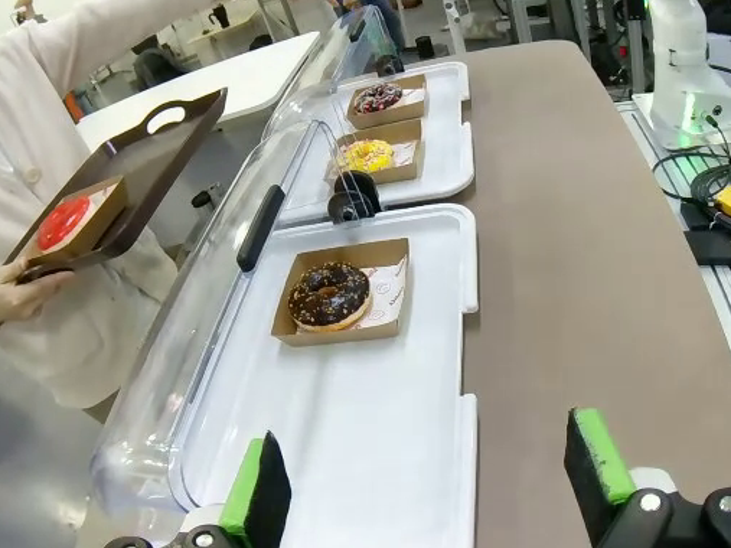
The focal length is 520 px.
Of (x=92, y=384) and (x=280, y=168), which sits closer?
(x=280, y=168)

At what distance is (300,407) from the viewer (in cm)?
49.6

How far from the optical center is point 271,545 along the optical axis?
4.86 inches

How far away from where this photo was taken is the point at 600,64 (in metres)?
2.485

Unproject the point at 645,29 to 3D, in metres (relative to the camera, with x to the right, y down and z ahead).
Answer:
(1.362, -1.205, 2.108)

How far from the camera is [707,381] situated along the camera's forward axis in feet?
1.269

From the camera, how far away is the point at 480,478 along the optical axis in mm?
397

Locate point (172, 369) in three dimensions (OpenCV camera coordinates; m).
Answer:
(-0.133, 0.065, 0.338)

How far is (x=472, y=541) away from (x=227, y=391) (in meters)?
0.309

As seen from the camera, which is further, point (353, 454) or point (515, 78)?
point (515, 78)

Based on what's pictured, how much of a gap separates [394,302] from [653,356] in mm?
271

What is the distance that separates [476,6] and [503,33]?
0.711 metres

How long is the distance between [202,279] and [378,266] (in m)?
0.257

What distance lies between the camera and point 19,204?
57.5 centimetres

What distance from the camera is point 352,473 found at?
42.9cm

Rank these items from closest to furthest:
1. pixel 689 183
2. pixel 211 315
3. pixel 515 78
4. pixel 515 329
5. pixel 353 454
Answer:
1. pixel 211 315
2. pixel 353 454
3. pixel 515 329
4. pixel 689 183
5. pixel 515 78

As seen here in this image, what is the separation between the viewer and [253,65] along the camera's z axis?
1560 mm

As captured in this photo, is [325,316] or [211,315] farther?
[325,316]

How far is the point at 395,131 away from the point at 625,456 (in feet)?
2.001

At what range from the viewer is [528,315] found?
50.6cm

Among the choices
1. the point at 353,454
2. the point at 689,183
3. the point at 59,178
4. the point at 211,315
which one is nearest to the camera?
the point at 211,315

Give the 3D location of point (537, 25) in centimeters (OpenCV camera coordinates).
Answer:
(114.2, -167.4, 310.6)

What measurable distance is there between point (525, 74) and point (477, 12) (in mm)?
2897
